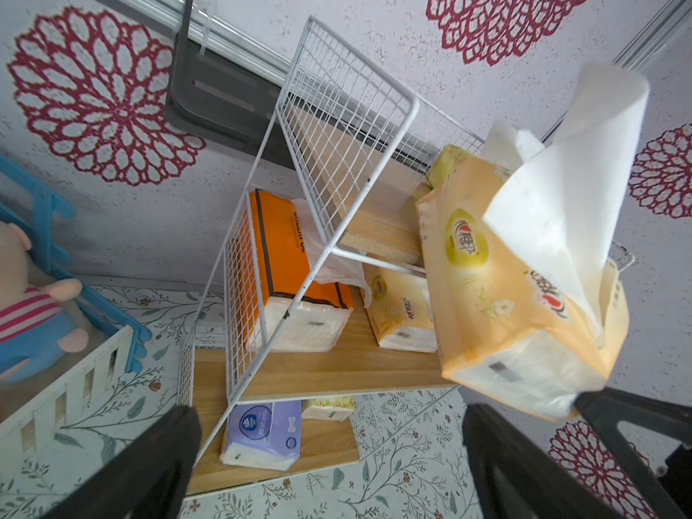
As seen from the wrist camera, should the crib be pushed left or right so that it lines up with the gripper?
(A) left
(B) right
B

Based on the image, should the gripper go left or right to retreat from the purple tissue pack?
(A) left
(B) right
B

In the image, which vertical direction moves the gripper toward the purple tissue pack?
(A) down
(B) up
A

